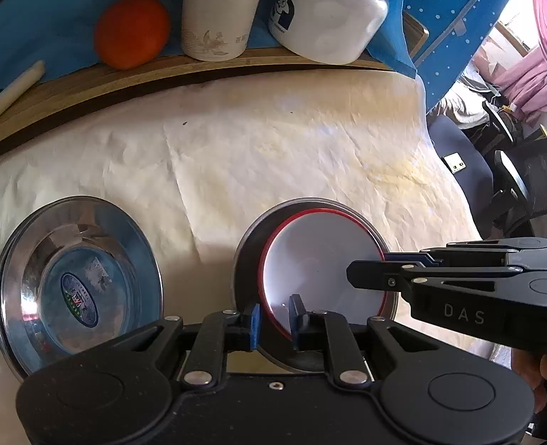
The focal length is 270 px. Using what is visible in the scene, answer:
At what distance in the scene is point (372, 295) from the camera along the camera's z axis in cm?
16.3

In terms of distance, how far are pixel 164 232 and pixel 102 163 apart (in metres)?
0.100

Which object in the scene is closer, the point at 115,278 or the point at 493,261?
the point at 493,261

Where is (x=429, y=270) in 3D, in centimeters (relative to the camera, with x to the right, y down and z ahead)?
(7.7, 2.3, 11.3)

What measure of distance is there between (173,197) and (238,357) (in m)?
0.142

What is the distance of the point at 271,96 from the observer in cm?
27.8

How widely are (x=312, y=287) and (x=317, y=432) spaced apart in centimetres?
11.8

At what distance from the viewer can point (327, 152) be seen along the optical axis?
0.920 feet

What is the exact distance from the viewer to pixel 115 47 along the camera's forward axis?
154 millimetres

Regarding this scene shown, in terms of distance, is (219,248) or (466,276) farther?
(219,248)

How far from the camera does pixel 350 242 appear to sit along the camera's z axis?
0.168m

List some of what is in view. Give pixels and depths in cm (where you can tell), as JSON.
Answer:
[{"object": "label", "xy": [77, 291], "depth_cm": 16.7}, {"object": "white jug", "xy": [329, 24], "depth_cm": 19.1}, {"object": "dark grey plate", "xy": [252, 248], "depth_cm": 16.9}, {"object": "chair", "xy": [522, 184]}, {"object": "wooden shelf", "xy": [197, 64], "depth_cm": 21.0}, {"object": "white canister", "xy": [216, 24], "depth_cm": 17.1}]

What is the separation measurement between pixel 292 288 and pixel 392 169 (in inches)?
8.54

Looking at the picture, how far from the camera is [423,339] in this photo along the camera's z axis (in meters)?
0.072

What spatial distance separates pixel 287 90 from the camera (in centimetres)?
28.0

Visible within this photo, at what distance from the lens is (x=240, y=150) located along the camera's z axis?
0.835 feet

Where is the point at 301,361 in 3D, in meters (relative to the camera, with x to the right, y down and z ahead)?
(0.018, 0.086, 0.150)

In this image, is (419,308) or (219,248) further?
(219,248)
